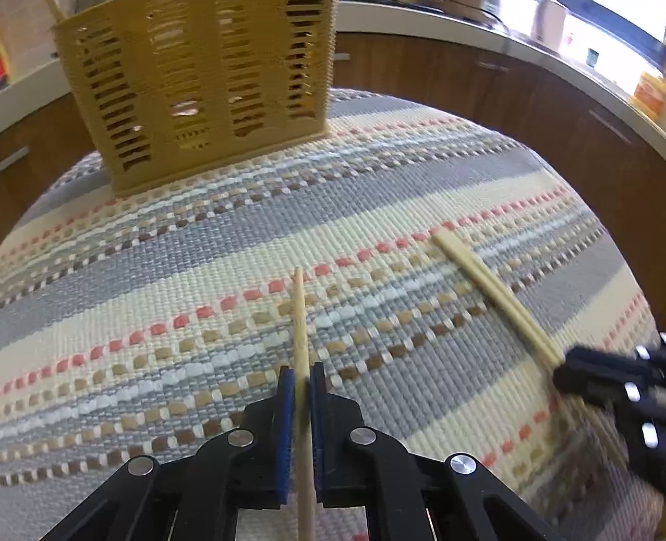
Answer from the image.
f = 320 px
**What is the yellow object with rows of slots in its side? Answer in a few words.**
A slotted basket

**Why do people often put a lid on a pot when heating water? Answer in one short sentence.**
A lid keeps the heat in, so the water boils sooner.

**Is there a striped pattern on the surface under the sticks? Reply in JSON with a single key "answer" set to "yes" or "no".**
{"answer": "yes"}

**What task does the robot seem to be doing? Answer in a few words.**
Picking up thin wooden sticks

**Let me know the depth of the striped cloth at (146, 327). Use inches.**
5.6 inches

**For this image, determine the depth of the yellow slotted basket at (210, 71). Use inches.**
6.4 inches

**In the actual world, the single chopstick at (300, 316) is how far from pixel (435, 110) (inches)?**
11.4 inches

